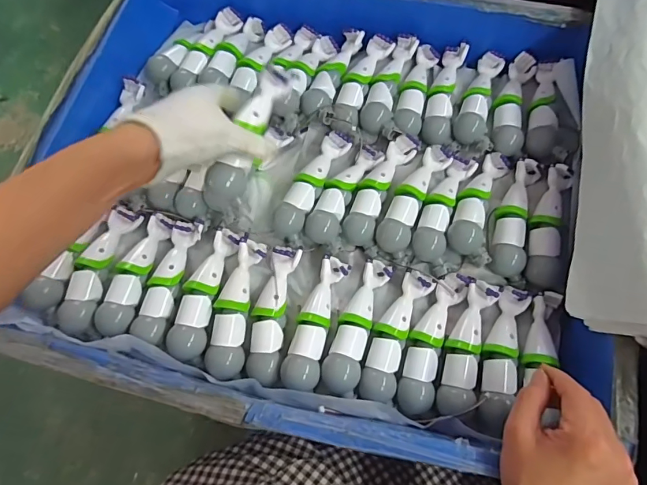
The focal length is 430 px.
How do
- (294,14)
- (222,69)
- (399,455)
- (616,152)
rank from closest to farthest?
(399,455) < (616,152) < (222,69) < (294,14)

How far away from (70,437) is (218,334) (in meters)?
0.848

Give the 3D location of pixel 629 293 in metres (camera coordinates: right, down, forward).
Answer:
(0.245, 0.040, 0.339)

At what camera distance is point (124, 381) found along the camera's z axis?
14.28 inches

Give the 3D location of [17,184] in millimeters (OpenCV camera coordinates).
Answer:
(-186, -36, 268)

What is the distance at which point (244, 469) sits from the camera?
42.3 centimetres

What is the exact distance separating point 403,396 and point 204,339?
19.7 cm

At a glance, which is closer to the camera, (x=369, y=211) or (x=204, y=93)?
(x=204, y=93)

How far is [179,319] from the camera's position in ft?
1.388

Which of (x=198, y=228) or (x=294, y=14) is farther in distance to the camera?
(x=294, y=14)

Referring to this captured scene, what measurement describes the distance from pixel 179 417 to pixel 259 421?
789 mm

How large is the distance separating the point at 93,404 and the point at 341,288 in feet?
2.873

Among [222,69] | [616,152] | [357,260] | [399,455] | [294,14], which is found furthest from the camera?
[294,14]

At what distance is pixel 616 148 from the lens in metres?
0.375

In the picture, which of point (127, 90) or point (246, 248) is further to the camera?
point (127, 90)

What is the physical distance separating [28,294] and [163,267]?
12.9 centimetres

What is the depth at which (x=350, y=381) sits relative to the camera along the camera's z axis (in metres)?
0.399

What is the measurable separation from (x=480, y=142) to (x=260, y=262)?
279mm

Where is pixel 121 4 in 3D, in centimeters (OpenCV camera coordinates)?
(-24.5, -28.9, 52.7)

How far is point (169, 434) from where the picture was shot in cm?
102.1

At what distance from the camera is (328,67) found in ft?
1.740

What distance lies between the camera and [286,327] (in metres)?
0.436

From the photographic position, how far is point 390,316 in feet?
1.414
